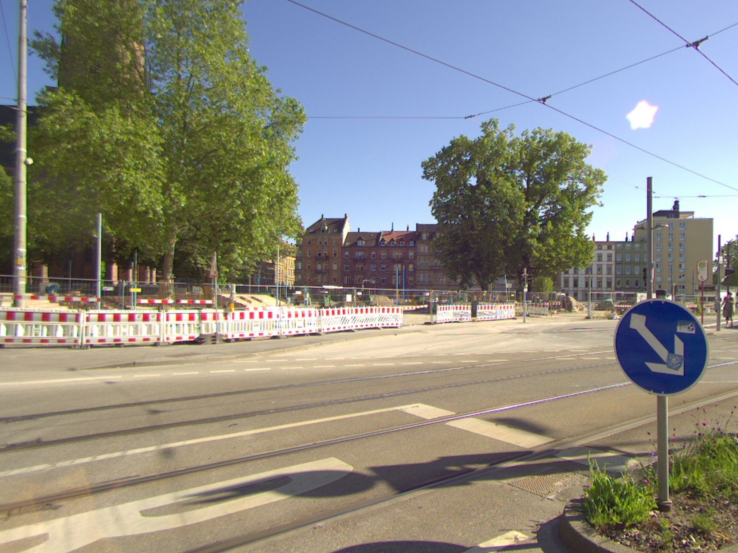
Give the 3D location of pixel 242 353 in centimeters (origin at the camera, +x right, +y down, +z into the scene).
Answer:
(-319, 188, 1272)

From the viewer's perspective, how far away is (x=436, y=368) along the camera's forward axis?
9.67m

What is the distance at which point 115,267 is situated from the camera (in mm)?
82641

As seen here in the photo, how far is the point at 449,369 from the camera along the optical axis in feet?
31.2

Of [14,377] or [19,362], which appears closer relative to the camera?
[14,377]

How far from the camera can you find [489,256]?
2079 inches

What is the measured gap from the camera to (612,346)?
323cm

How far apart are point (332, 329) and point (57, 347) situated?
10148 millimetres

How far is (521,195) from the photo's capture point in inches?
2351

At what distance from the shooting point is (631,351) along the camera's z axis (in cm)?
311

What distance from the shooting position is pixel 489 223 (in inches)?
2047

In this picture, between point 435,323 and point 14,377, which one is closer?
point 14,377

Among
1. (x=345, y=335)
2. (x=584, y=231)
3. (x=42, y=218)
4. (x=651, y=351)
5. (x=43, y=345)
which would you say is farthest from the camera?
(x=584, y=231)

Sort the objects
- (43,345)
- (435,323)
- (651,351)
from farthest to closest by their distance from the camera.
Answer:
(435,323)
(43,345)
(651,351)

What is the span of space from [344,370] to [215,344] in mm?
6180

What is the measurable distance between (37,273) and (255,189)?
215 ft

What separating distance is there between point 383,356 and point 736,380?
281 inches

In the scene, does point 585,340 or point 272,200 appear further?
point 272,200

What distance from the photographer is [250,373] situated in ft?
29.8

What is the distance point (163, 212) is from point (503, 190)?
31.3 metres

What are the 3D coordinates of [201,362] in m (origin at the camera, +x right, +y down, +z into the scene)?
(-3.66, 1.83, 11.05)

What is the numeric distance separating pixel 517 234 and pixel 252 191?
33215 millimetres

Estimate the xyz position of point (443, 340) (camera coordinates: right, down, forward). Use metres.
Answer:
(2.44, 2.01, 15.82)
